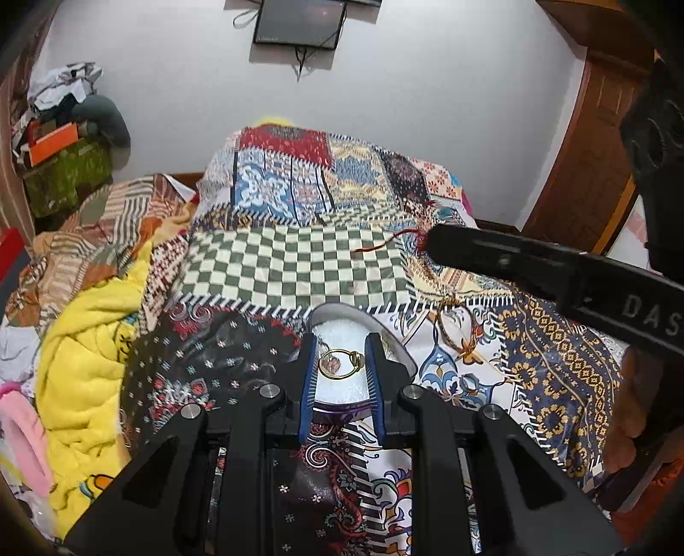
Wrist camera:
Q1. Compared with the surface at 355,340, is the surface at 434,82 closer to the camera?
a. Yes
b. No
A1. b.

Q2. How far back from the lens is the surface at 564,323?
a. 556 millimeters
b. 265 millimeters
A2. b.

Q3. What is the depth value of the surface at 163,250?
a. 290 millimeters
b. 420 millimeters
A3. a.

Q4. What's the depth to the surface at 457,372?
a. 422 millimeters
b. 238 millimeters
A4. b.

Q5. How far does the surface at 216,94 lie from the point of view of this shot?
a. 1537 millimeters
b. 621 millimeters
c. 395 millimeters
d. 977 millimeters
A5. d.

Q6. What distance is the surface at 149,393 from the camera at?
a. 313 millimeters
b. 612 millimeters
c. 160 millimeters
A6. c.

